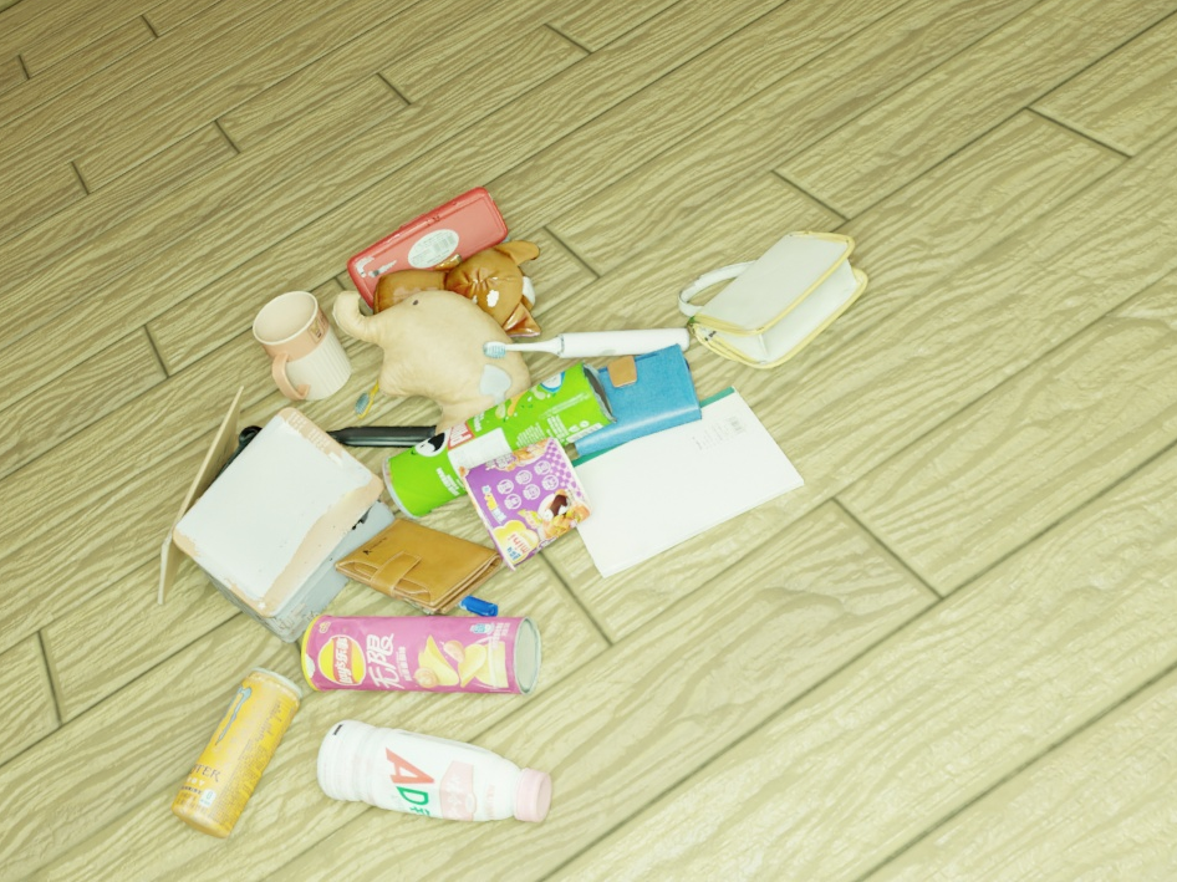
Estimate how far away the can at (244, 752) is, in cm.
104.1
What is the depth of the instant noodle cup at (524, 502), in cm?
108.6
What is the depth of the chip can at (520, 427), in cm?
114.9
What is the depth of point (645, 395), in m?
1.155
